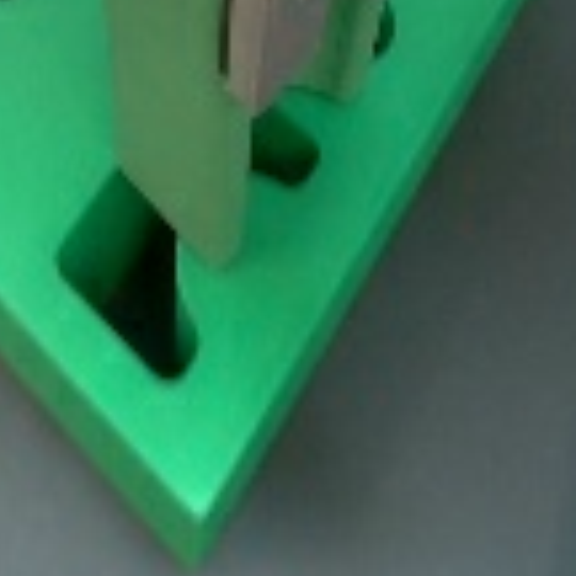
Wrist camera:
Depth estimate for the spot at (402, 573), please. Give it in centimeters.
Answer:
23.4 cm.
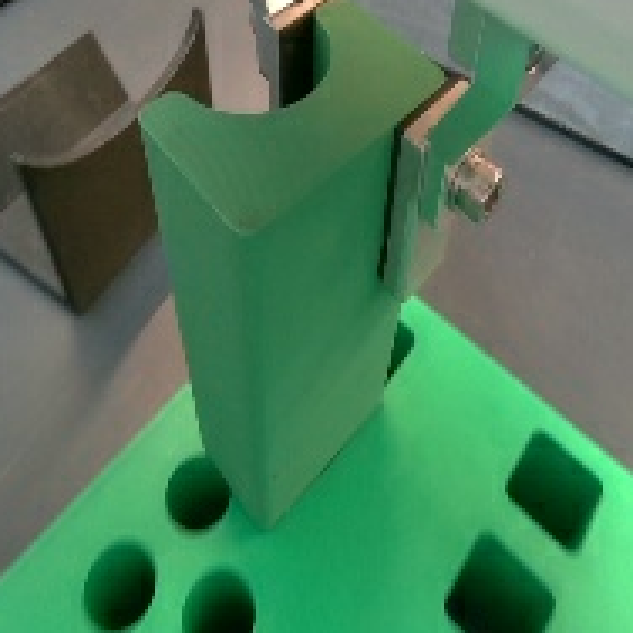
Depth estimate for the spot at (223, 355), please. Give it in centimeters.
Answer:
12.5 cm.
